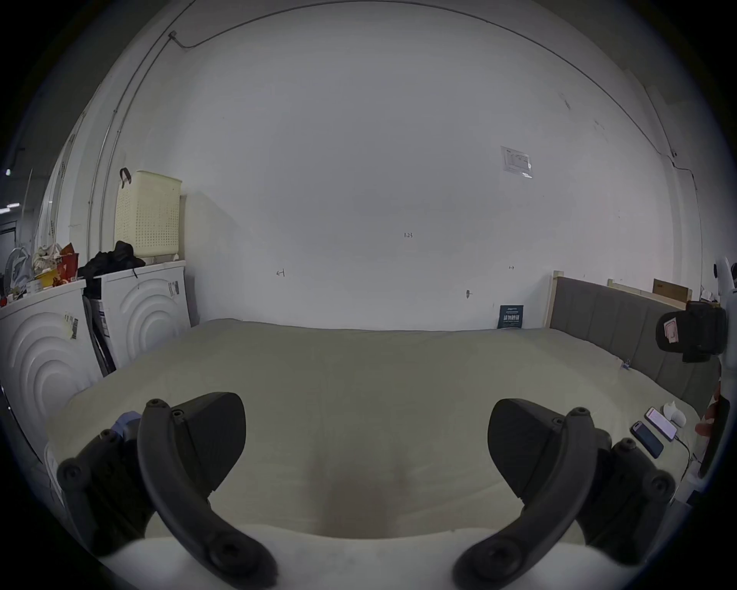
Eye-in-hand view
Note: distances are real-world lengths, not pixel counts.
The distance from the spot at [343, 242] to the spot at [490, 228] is 30.6 inches.
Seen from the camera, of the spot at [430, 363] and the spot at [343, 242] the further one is the spot at [343, 242].
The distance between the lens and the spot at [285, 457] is 12.4 inches.
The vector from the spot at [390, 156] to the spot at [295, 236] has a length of 24.5 inches.
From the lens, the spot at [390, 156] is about 36.8 inches away.
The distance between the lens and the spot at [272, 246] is 40.6 inches.
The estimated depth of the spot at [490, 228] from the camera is 39.8 inches.
